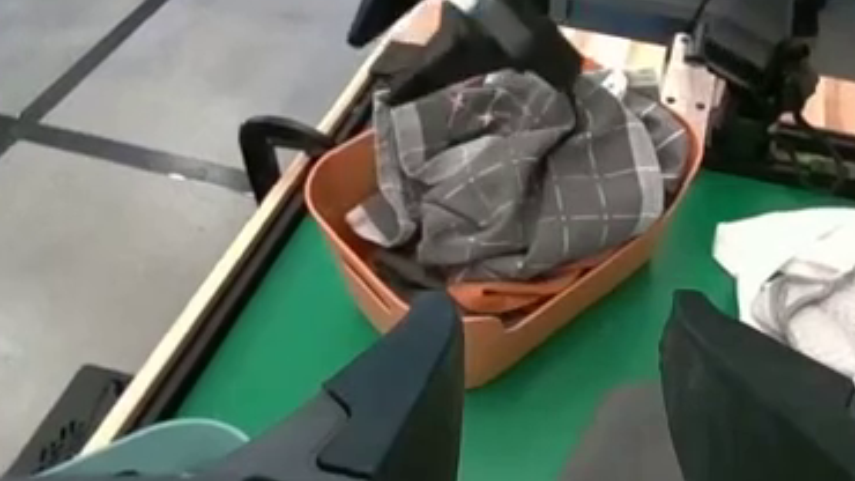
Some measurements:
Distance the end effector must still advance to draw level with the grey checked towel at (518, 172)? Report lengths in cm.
37.9 cm more.

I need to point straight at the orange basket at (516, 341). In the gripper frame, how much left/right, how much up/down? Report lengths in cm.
The alignment correction needed for the orange basket at (516, 341) in the tool frame is 0.7 cm right and 21.6 cm down.

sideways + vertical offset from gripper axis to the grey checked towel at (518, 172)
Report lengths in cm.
Move the gripper 0.7 cm right and 9.7 cm down.

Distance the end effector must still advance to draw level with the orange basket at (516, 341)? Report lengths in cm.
36.5 cm more.

